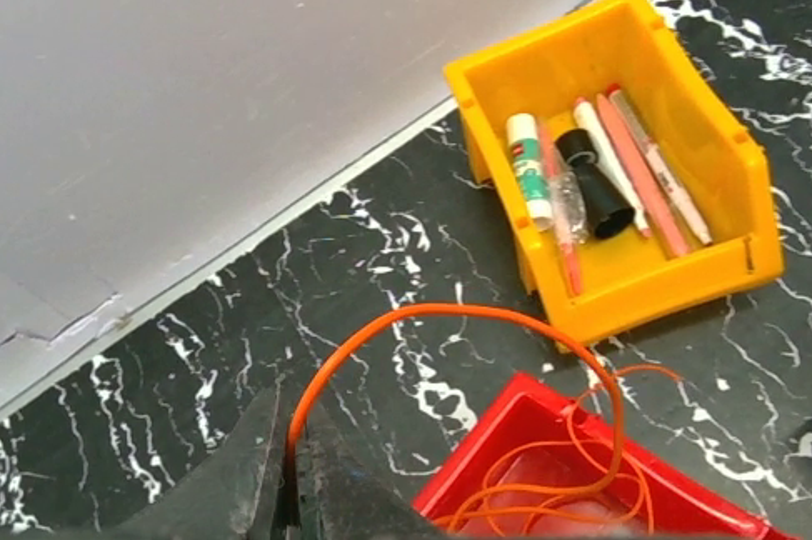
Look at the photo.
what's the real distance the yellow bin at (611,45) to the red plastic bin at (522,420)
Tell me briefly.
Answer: It's about 246 mm.
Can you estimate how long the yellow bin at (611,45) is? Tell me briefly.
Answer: around 182 mm
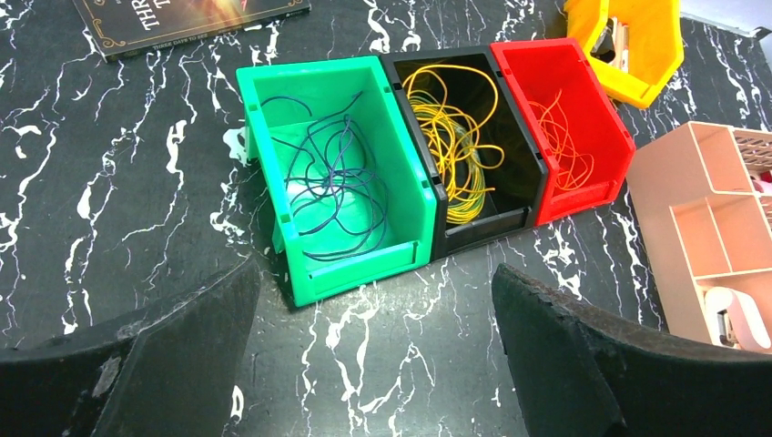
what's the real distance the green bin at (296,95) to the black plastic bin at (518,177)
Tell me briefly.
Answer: It's about 218 mm.
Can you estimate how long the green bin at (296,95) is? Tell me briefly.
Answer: around 183 mm
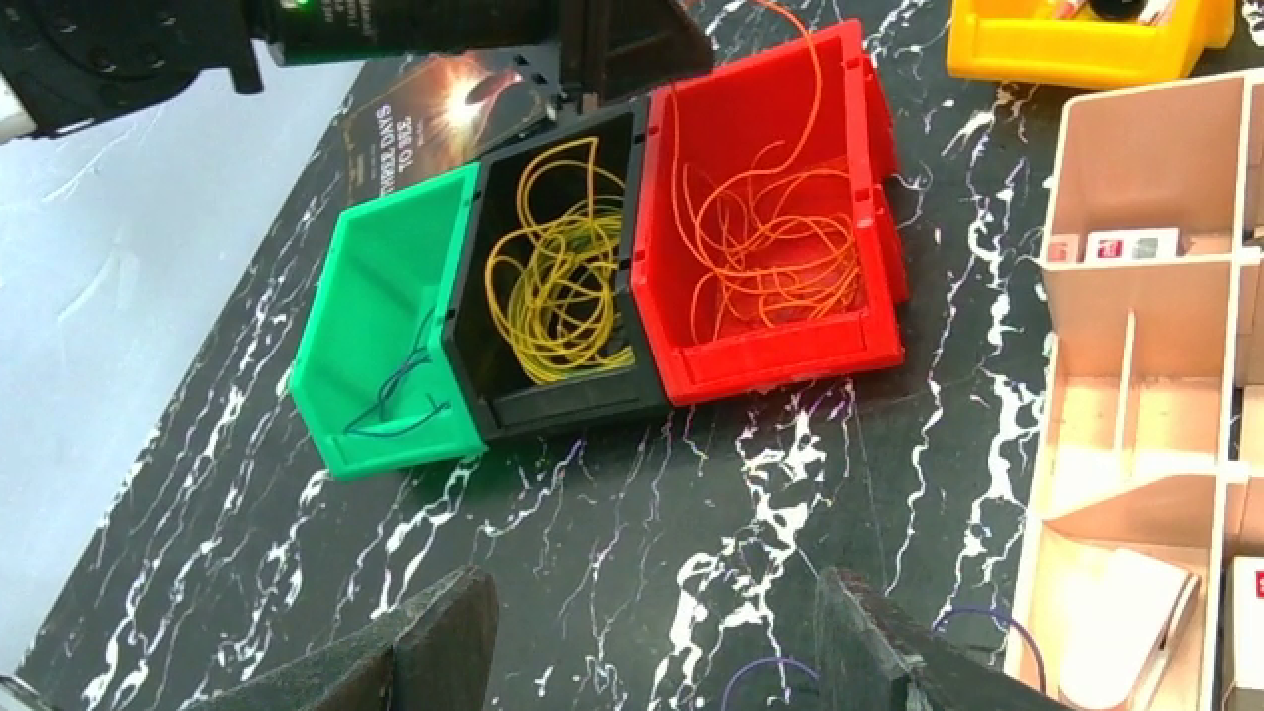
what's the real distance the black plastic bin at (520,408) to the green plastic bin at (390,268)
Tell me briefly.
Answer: It's about 202 mm.
